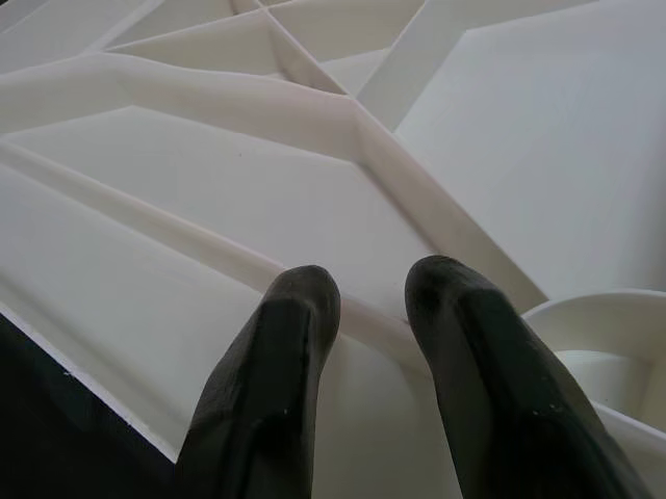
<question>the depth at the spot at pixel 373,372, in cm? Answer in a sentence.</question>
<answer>In this image, the depth of the spot at pixel 373,372 is roughly 11.0 cm.</answer>
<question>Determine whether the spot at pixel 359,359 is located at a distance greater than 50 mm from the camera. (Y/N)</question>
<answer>Y</answer>
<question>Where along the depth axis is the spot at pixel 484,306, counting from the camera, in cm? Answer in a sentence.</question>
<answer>The z-distance from the camera to the spot at pixel 484,306 is 7.1 cm.</answer>
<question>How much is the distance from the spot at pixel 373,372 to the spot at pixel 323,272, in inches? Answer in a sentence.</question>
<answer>The distance from the spot at pixel 373,372 to the spot at pixel 323,272 is 1.4 in.</answer>
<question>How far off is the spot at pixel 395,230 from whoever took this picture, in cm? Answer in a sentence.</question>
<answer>From the lens, the spot at pixel 395,230 is about 14.6 cm away.</answer>
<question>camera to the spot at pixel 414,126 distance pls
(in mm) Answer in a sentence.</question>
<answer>The camera is separated from the spot at pixel 414,126 by 157 mm.</answer>
